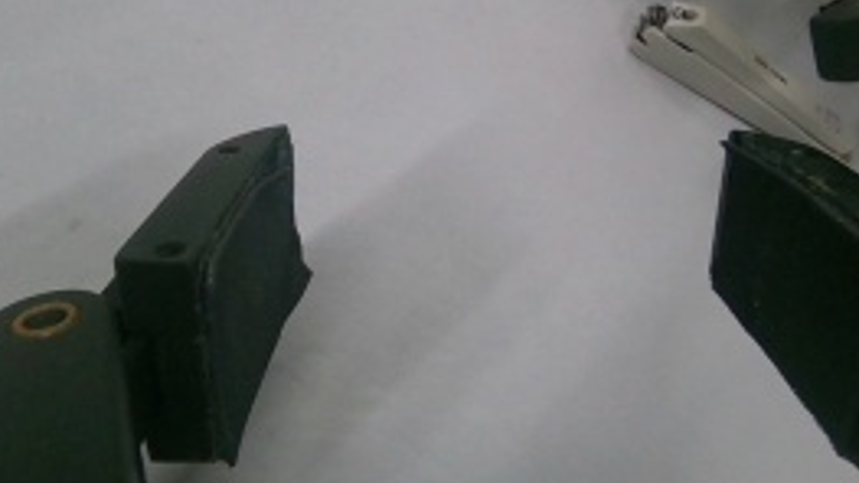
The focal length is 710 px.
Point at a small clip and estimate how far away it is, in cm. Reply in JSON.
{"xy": [687, 44], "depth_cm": 18.1}
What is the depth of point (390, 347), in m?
0.124
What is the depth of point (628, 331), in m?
0.143
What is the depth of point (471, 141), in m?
0.153
